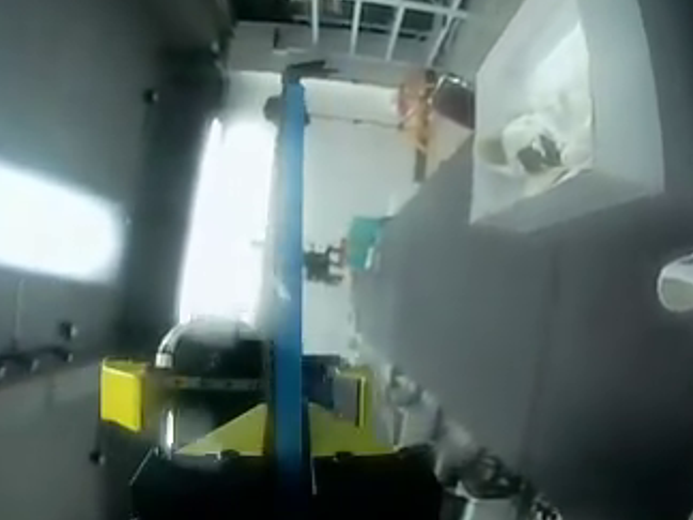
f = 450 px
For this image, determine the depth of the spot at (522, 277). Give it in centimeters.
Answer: 72.4
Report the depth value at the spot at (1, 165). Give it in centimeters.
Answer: 226.4
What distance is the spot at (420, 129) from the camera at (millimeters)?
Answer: 4609
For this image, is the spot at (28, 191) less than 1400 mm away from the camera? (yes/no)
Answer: No.
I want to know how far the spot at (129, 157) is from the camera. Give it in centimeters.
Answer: 394.2
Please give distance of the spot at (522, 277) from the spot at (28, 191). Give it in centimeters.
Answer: 319.1
